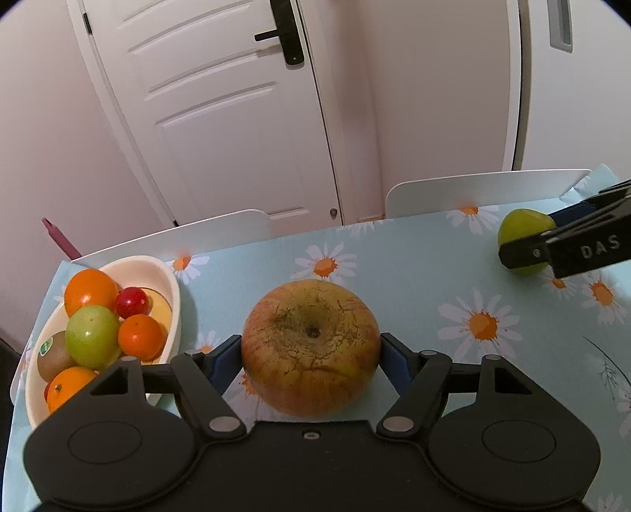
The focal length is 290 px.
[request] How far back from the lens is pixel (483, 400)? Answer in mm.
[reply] About 64 mm.
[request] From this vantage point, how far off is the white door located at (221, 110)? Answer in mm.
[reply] About 929 mm.
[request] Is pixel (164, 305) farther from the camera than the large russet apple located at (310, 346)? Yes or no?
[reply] Yes.
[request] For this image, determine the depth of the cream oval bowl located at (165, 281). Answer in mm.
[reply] About 226 mm.
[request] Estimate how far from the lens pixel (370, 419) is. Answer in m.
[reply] About 0.151 m.
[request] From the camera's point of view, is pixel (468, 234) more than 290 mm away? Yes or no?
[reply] No.
